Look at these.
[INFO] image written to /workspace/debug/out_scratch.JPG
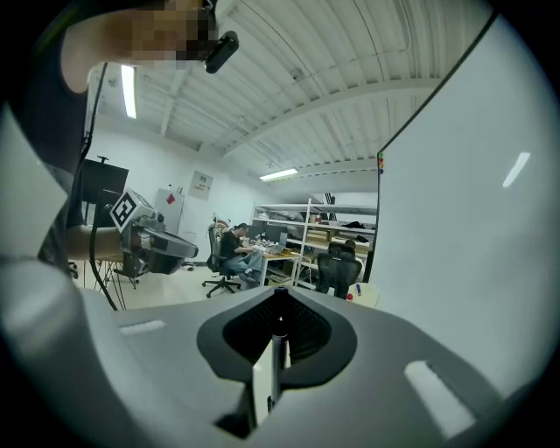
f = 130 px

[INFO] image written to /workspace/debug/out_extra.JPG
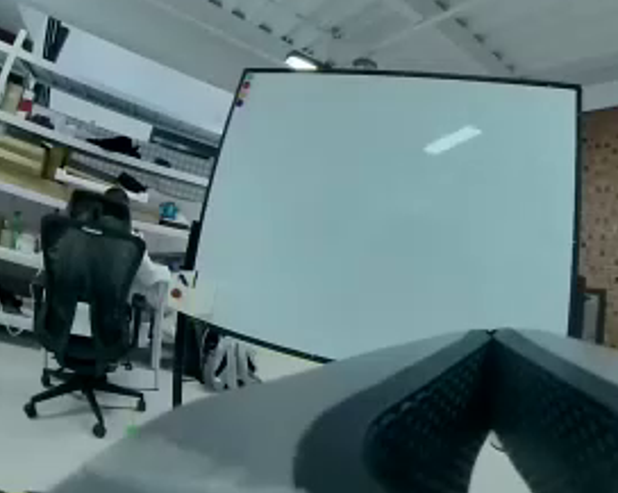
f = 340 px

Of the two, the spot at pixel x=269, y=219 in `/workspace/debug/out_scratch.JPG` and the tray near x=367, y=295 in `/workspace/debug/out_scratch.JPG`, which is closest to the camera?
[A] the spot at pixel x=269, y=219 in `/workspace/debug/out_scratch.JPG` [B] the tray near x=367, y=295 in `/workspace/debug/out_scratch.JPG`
[B]
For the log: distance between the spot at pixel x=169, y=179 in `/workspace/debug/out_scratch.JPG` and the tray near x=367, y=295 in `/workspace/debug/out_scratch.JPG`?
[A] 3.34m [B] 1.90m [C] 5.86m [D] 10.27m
[A]
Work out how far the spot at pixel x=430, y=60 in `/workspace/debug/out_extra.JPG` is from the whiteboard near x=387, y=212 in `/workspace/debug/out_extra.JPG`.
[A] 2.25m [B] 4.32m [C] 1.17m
[A]
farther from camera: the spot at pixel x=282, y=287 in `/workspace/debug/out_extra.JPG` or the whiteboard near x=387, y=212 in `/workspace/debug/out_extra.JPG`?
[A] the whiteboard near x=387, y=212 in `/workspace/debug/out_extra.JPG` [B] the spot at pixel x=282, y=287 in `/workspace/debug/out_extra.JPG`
[B]
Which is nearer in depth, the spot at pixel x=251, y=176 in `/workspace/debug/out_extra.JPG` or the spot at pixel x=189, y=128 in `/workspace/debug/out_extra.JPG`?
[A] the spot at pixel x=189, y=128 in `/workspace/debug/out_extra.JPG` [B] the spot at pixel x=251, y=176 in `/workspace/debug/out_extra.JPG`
[B]
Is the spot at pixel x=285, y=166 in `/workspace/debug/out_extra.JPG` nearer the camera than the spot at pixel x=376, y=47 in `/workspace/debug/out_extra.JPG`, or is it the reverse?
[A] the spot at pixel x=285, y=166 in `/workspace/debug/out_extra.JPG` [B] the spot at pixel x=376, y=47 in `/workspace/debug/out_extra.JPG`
[A]
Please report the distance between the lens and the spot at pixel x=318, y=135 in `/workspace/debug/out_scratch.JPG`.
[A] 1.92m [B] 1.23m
[A]
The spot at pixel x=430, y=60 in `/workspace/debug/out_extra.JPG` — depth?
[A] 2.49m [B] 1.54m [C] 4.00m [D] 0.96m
[A]
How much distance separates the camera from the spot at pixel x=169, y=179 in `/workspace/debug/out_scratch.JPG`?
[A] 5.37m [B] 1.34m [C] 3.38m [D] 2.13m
[D]
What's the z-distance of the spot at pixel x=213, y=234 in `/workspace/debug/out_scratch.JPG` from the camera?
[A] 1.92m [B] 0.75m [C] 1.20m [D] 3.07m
[A]
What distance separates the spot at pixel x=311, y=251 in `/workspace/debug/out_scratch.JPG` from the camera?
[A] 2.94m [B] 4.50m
[A]
